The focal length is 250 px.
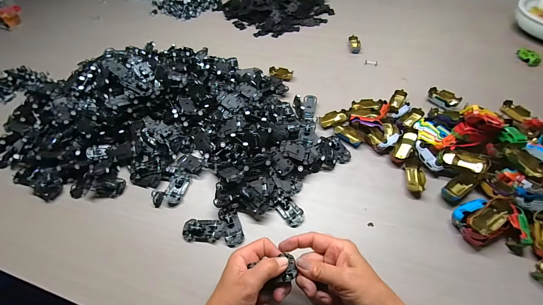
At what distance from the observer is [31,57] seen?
77.6 cm

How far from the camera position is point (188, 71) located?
0.59 meters

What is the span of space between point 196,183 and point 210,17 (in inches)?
26.62

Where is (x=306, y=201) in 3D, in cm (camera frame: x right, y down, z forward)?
(6.0, 8.4, 43.1)

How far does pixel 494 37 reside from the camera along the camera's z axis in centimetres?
69.3

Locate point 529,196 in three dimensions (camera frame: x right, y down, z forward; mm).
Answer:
(393, 67, 379)

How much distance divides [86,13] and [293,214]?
1.11 metres

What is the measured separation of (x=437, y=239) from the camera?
1.250 feet

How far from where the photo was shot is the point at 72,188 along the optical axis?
0.46 meters

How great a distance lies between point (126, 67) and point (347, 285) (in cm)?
56.5

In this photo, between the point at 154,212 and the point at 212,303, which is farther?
the point at 154,212

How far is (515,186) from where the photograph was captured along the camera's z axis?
0.39m

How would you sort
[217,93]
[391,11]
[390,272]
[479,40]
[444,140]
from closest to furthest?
[390,272], [444,140], [217,93], [479,40], [391,11]

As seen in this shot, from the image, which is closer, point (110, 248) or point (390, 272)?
point (390, 272)

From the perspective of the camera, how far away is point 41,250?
0.41 meters

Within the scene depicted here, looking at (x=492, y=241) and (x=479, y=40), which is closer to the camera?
(x=492, y=241)

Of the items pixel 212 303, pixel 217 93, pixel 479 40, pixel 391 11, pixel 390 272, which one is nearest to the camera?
pixel 212 303

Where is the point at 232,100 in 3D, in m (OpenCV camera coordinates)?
(-0.082, -0.111, 0.533)

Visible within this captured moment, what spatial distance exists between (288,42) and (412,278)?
676 millimetres

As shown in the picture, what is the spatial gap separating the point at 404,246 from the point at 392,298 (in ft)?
0.45

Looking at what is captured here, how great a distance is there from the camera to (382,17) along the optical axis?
2.660 feet

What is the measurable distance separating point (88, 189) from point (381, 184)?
519 millimetres

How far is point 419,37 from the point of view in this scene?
73.8 centimetres
